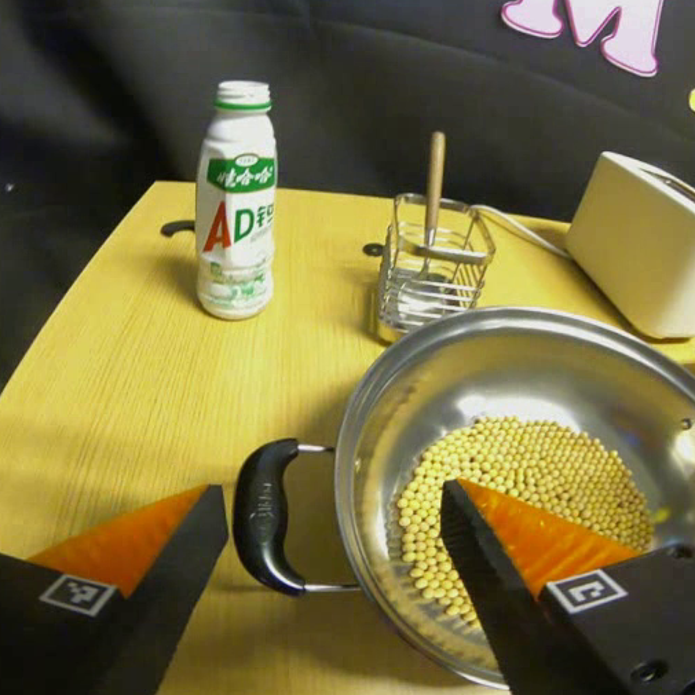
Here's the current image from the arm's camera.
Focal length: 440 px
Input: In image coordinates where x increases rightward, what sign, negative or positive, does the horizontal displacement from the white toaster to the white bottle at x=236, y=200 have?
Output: negative
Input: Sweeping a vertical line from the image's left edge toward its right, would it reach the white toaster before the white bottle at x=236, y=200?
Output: no
